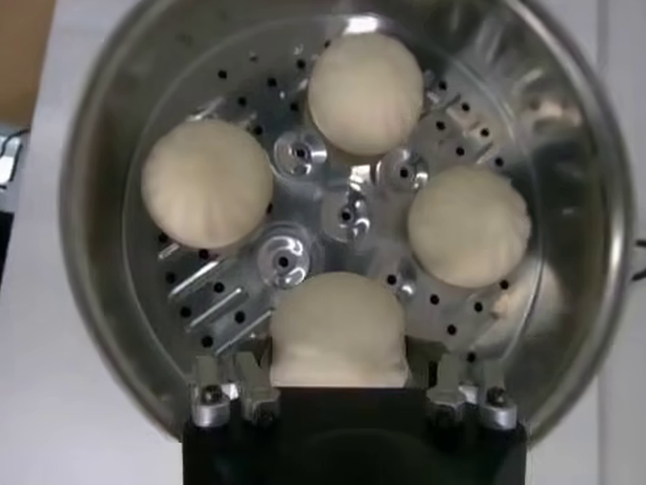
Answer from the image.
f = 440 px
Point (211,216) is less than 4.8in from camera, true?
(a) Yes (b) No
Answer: (b)
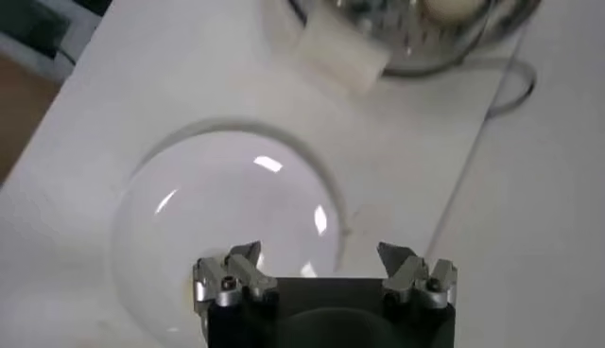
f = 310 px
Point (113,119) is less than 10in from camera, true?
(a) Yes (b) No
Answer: (b)
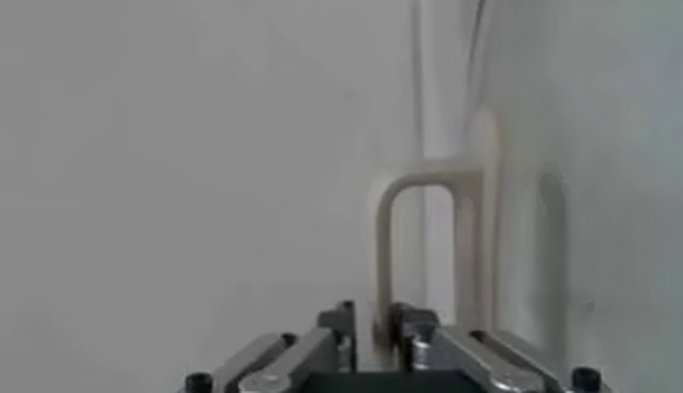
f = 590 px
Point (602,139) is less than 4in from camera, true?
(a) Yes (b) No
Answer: (b)
